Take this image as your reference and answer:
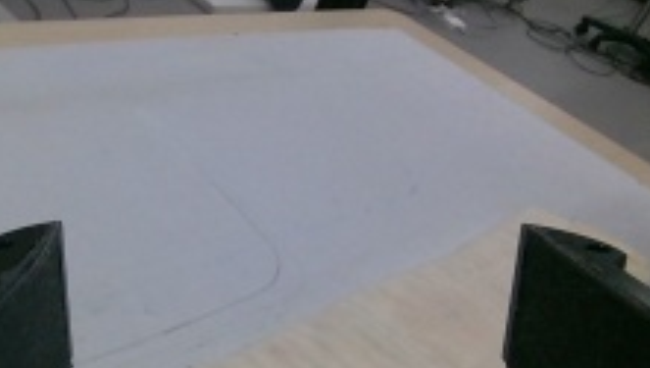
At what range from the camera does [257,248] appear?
0.297 metres

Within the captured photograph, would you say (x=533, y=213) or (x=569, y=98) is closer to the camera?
(x=533, y=213)

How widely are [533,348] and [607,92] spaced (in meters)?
3.130

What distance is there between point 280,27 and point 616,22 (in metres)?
3.797

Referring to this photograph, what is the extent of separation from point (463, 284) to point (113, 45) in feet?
0.902

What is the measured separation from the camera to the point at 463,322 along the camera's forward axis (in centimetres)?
26.5

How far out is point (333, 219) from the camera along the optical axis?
338mm

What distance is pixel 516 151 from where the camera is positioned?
48.4 centimetres

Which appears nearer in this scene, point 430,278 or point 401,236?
point 430,278

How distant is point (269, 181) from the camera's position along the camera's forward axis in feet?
1.136

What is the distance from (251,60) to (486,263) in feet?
0.784

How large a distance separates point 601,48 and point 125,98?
11.640 ft

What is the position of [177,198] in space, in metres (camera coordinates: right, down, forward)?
(-0.073, 0.007, 0.308)

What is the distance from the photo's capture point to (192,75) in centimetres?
41.9

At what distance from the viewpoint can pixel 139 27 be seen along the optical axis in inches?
19.03

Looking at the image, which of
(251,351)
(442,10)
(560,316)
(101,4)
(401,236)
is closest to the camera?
(560,316)

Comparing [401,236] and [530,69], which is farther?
[530,69]

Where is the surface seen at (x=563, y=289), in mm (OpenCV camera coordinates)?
(33, 15, 95)

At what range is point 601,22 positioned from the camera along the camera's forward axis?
3526 mm

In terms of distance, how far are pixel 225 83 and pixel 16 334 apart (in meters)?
0.362

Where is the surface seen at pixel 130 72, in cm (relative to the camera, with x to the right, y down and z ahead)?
(-12.3, -7.1, 39.5)

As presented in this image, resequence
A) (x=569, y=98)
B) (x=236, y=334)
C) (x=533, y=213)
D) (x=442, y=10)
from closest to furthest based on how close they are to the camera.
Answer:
(x=236, y=334) → (x=533, y=213) → (x=569, y=98) → (x=442, y=10)

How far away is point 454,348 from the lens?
250mm
